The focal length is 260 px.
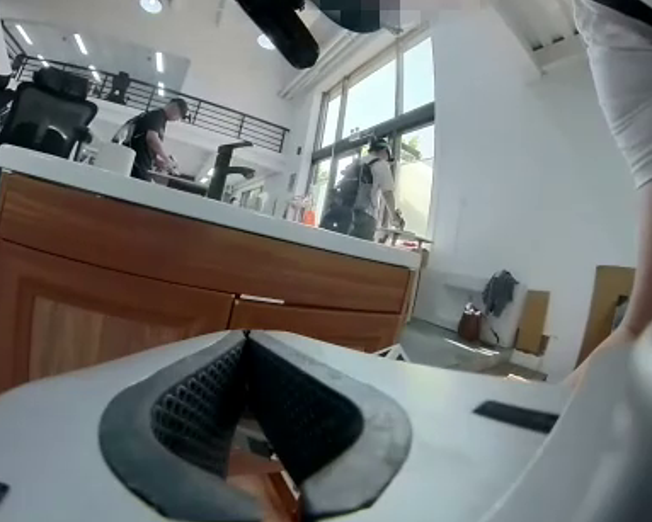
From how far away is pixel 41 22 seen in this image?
1.972 meters

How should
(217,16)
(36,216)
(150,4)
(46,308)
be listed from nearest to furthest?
(36,216)
(46,308)
(150,4)
(217,16)

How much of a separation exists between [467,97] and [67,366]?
12.845ft

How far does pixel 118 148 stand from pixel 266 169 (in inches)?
271.48

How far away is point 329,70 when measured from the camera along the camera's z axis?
5200 mm

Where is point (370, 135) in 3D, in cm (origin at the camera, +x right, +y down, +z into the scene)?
(94.5, -232.6, 462.6)

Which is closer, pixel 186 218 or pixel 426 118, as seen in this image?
pixel 186 218

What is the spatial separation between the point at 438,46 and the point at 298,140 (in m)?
4.121

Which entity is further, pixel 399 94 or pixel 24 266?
pixel 399 94

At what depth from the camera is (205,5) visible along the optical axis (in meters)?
4.119

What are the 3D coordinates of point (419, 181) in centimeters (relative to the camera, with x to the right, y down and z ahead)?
(144.6, -113.7, 382.7)

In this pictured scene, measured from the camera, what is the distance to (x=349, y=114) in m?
5.244

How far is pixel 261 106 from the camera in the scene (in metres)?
6.219

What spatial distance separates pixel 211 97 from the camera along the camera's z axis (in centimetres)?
542.9

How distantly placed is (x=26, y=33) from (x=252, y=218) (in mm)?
9705

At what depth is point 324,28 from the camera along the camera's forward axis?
4.744 meters

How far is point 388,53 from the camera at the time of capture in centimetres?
427.6

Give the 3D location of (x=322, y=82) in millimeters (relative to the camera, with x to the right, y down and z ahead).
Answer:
(173, -4503, 5673)

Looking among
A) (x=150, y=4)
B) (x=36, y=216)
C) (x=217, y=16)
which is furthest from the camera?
(x=217, y=16)

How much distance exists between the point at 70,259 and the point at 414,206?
4107 millimetres

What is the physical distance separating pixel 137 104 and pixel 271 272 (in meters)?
7.294

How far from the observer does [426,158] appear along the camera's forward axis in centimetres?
374.5
